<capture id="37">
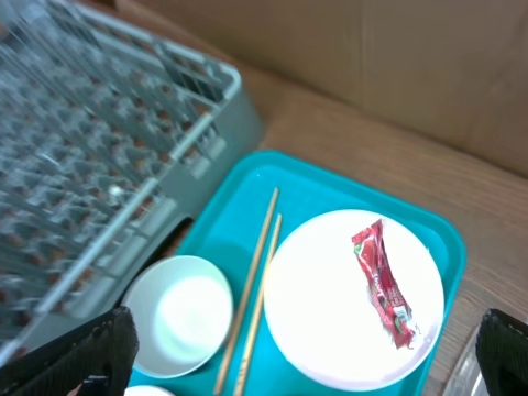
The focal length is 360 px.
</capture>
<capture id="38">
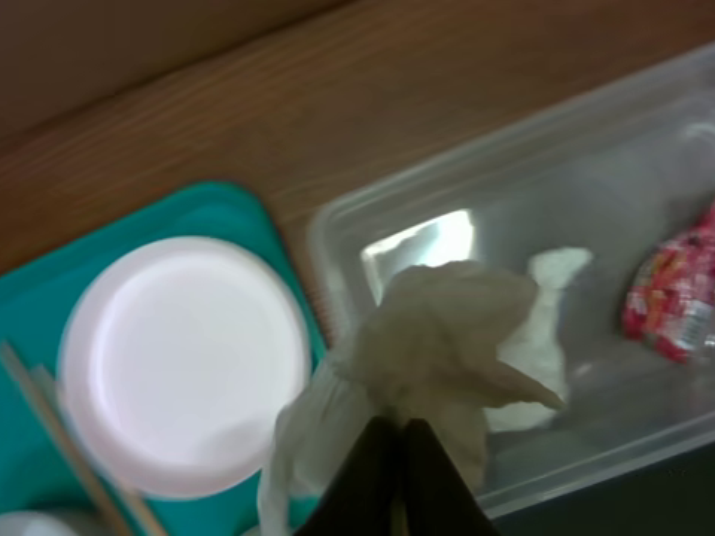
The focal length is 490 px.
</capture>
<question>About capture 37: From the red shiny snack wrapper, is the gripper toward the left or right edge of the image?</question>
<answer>left</answer>
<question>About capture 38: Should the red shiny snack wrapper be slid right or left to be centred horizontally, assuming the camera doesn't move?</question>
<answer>left</answer>
